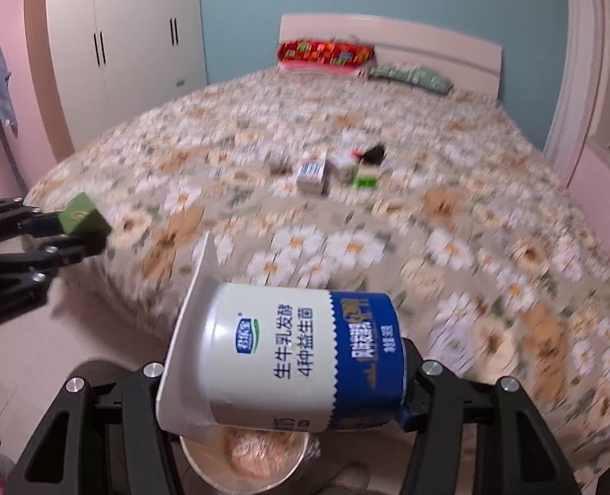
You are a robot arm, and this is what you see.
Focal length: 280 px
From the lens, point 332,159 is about 0.554 metres away.
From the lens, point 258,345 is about 0.078 metres away.
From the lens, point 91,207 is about 0.153 metres away.
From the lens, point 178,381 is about 0.069 metres away.
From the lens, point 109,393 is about 0.064 metres away.
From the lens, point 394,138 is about 0.761 metres away.
